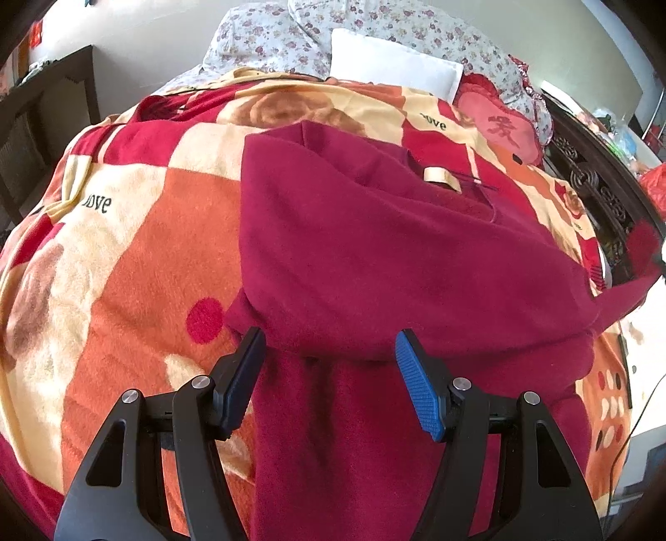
beige neck label (x, y): (441, 179)
point-to-point distance pixel (393, 229)–the dark red sweater near (375, 259) (m): 0.029
white pillow pixel: (394, 70)
pixel (485, 419) depth (m): 0.057
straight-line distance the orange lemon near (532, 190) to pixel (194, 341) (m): Not visible.
distance from pixel (502, 156) to pixel (376, 252) (m): 0.508
